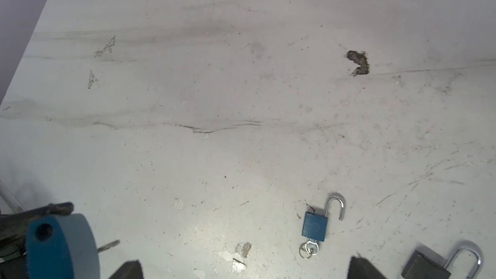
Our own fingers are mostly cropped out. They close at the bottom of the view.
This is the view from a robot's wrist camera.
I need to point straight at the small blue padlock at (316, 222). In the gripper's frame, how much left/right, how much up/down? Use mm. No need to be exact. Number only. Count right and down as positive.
+84, +135
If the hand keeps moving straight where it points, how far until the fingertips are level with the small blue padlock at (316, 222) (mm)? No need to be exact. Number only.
151
